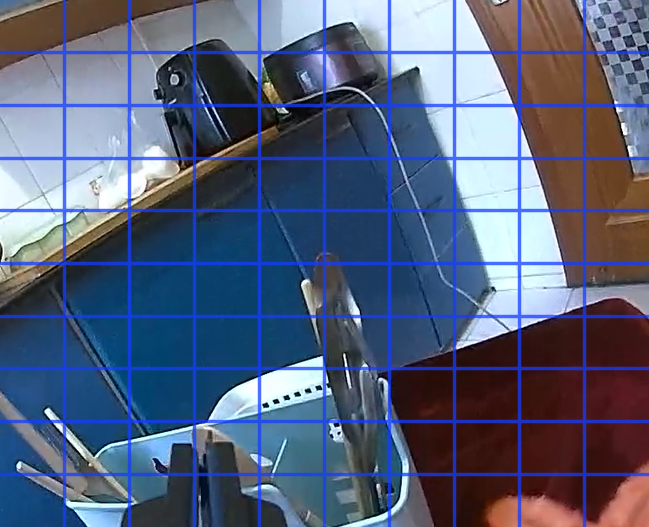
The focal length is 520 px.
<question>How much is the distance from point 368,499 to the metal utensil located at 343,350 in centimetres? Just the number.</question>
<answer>7.9</answer>
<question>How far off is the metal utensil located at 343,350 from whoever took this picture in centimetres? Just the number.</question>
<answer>23.9</answer>
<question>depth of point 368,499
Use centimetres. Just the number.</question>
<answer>24.1</answer>
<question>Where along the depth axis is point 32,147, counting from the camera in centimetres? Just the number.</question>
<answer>116.0</answer>
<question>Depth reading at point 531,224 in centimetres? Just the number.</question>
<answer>155.5</answer>
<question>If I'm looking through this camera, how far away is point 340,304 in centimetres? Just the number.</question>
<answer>24.2</answer>
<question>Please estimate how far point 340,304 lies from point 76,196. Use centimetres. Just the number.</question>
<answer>120.6</answer>
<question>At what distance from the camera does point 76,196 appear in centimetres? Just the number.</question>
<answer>123.8</answer>
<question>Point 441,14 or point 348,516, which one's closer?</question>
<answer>point 348,516</answer>
